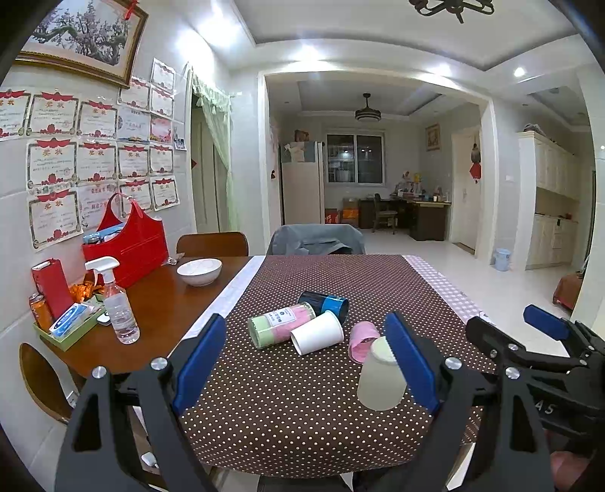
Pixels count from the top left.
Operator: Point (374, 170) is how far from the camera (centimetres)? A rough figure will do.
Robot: about 490 cm
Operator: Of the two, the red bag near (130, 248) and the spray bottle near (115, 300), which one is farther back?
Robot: the red bag
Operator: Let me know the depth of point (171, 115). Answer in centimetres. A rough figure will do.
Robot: about 119 cm
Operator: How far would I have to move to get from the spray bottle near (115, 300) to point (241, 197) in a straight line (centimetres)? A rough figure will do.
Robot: about 224 cm
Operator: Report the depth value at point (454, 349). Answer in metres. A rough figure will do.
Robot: about 0.38 m
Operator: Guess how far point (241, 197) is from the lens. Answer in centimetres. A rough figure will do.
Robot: about 250 cm
